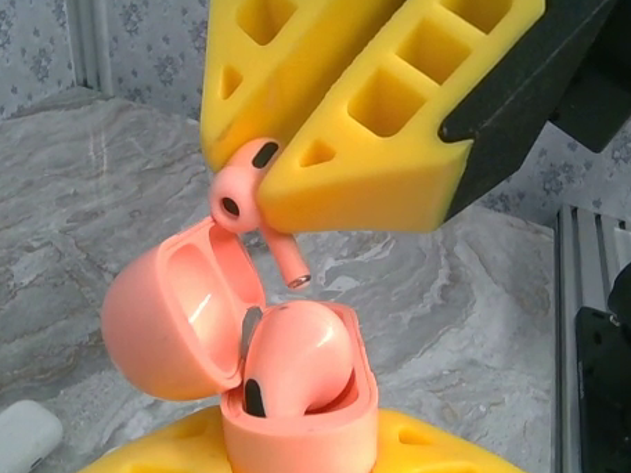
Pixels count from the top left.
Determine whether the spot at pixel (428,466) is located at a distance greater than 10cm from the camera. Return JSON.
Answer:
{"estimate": false}
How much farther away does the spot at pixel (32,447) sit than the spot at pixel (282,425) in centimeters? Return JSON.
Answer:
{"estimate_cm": 27.1}
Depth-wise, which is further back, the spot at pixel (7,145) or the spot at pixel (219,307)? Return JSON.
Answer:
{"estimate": "spot at pixel (7,145)"}
